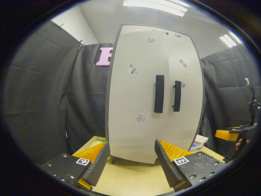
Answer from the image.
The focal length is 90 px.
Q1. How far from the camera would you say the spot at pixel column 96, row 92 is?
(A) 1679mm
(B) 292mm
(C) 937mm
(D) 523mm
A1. (C) 937mm

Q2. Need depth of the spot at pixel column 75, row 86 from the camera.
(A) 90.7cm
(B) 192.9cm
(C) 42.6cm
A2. (A) 90.7cm

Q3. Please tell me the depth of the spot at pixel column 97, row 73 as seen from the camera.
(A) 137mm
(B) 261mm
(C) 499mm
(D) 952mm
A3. (D) 952mm

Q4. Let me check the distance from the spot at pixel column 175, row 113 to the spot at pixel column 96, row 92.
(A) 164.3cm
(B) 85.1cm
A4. (B) 85.1cm

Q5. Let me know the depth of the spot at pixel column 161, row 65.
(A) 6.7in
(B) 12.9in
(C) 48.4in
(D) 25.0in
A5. (B) 12.9in

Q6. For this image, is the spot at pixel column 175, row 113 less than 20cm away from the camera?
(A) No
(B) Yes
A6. (A) No

